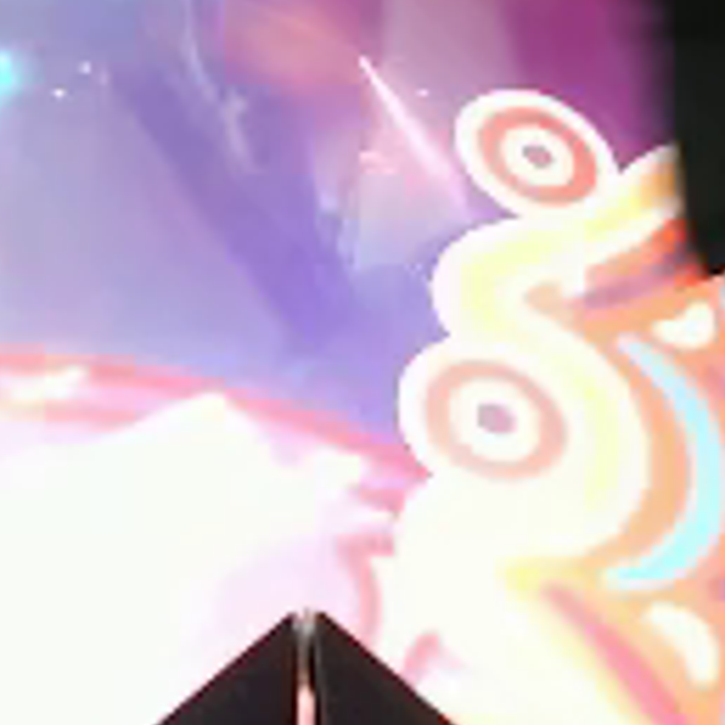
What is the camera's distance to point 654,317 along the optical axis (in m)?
0.663

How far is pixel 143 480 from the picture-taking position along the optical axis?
1.759 ft

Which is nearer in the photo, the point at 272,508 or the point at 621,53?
the point at 272,508

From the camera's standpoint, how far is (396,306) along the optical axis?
0.622 m

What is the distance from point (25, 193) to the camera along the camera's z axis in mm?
596

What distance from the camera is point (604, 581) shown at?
1.883 feet

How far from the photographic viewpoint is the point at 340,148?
2.182 feet

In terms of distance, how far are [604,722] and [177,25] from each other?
38.9cm

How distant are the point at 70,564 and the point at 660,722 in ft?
0.804

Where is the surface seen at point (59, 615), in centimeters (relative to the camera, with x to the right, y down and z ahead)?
(-11.3, 9.4, 49.4)

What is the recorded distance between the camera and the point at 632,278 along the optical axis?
0.674 metres

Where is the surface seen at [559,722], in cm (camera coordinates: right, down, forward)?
(7.8, 14.2, 53.1)

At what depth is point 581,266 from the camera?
2.193 ft

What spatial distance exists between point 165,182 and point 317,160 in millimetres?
78

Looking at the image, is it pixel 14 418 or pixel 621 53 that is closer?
pixel 14 418

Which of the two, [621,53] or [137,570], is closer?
[137,570]

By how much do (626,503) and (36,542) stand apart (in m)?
0.258

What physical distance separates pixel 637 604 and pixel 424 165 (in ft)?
0.785

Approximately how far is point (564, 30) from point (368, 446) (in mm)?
302

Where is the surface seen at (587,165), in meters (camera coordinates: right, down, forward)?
(0.114, -0.100, 0.707)

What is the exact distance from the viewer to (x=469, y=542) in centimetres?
56.4
